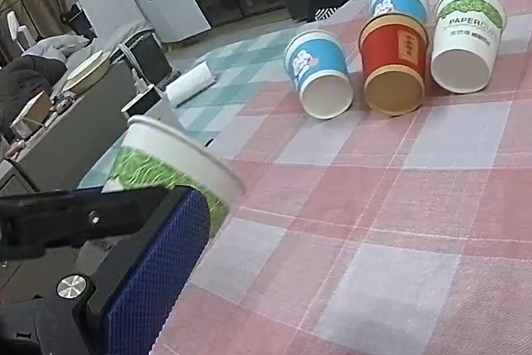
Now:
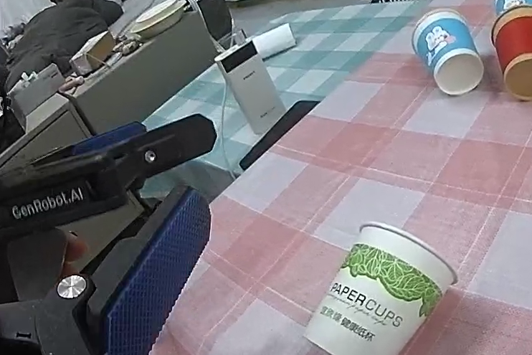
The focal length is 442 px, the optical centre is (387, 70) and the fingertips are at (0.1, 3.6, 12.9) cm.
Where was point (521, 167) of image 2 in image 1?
[380, 192]
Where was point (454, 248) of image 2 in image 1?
[306, 288]
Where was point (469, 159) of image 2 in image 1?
[332, 188]
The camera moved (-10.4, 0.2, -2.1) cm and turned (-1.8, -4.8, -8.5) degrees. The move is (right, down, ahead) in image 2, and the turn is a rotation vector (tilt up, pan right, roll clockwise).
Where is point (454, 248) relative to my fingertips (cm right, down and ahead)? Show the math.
In image 1: (306, 288)
Lens distortion: too large to triangulate
Depth ≈ 31.1 cm
Right of the camera ≈ 5.0 cm
Down from the camera ≈ 13.4 cm
From the fingertips = (right, down, depth) - fingertips = (5.0, 13.4, 31.1) - (0.1, 3.6, 12.9) = (4.9, 9.8, 18.2) cm
Would the fingertips close on that exact spot? no
